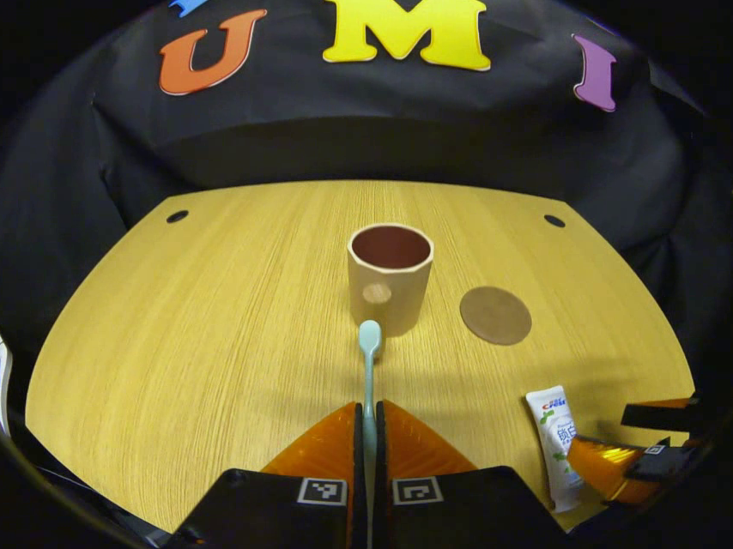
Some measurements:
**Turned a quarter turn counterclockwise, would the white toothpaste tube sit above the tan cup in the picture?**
yes

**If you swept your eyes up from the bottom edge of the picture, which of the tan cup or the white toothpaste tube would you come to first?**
the white toothpaste tube

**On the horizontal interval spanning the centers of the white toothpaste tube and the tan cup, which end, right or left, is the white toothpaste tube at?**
right

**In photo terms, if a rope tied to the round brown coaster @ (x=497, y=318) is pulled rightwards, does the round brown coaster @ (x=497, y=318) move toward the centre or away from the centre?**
away from the centre

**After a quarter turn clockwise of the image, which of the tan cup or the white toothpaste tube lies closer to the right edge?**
the tan cup

